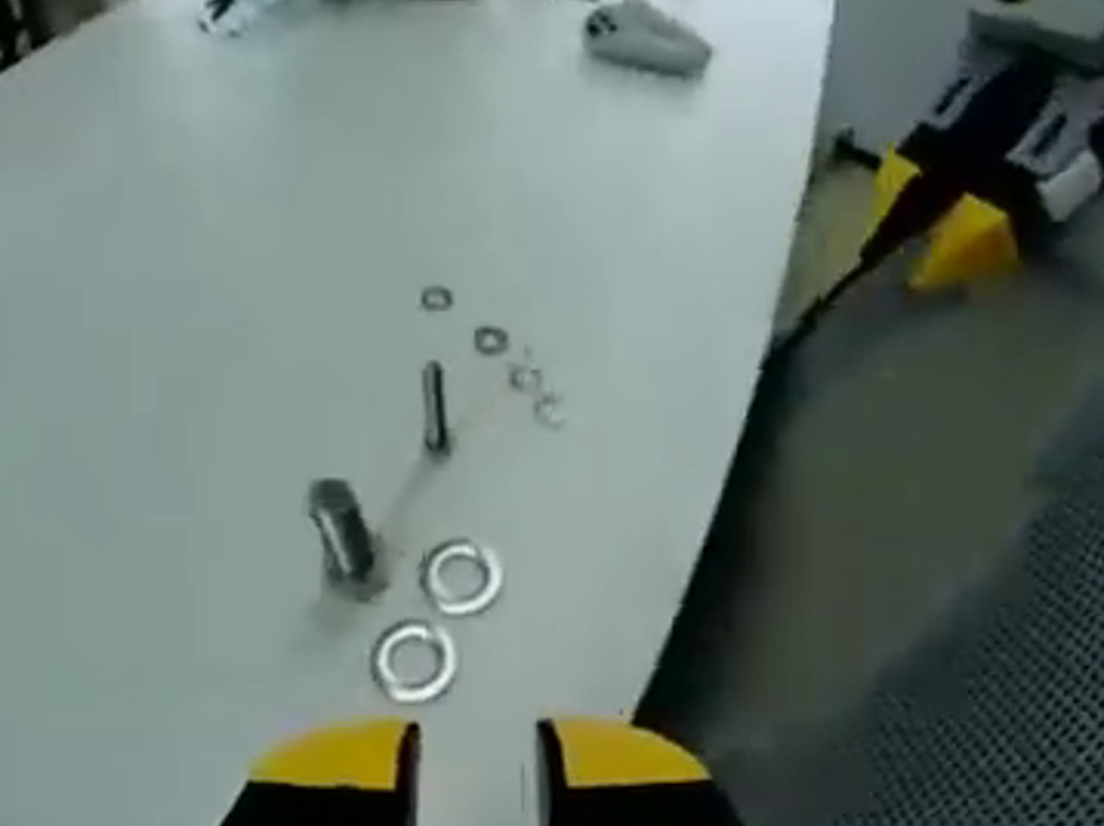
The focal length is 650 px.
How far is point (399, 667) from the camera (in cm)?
26.3
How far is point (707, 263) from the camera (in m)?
0.413
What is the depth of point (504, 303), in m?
0.388
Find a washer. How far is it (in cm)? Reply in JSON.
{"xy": [414, 633], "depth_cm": 27.2}
